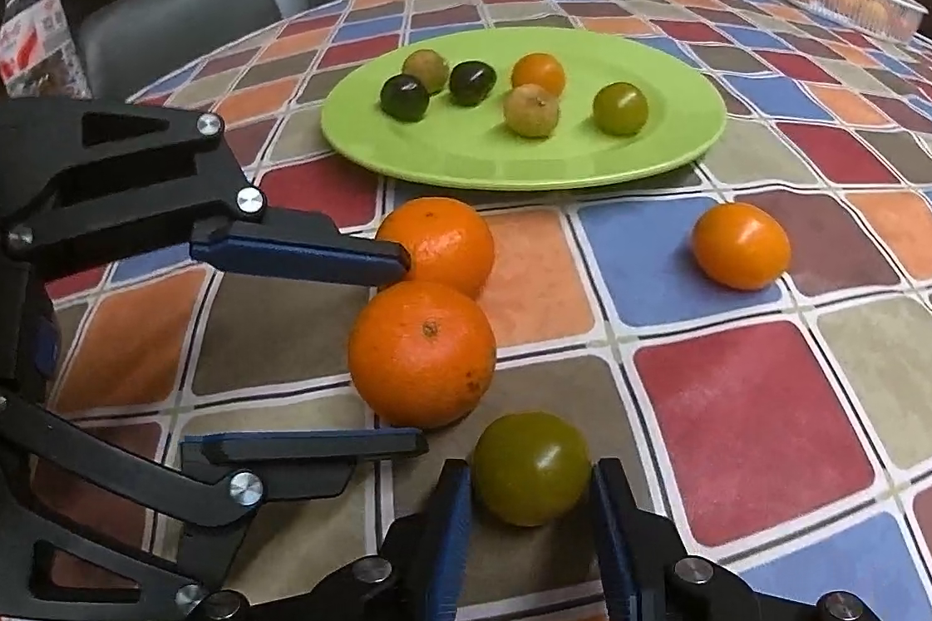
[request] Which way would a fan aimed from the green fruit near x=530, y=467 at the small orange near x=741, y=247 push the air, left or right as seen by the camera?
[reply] Right
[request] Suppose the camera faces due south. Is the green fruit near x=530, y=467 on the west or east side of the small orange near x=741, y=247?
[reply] East
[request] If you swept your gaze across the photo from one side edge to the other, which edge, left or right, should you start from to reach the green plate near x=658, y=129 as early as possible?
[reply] Right
